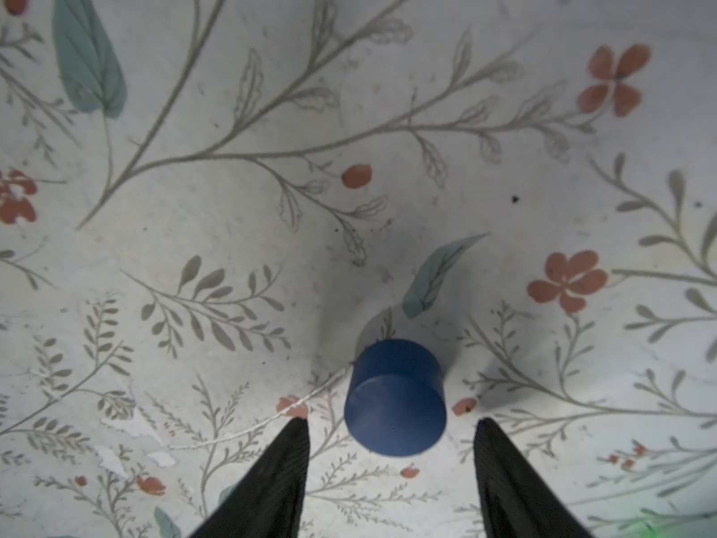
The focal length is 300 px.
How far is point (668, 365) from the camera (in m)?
0.092
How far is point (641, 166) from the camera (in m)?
0.073
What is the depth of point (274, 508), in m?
0.067
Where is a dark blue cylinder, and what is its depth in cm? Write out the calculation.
Position in the image: (395, 400)
Edge pixels: (346, 398), (443, 398)
Size in pixels = 443 - 346 = 97 px
Actual size ~ 2.7 cm
Depth = focal length * actual size / size in pixels = 300 * 2.7 / 97 = 8.4 cm
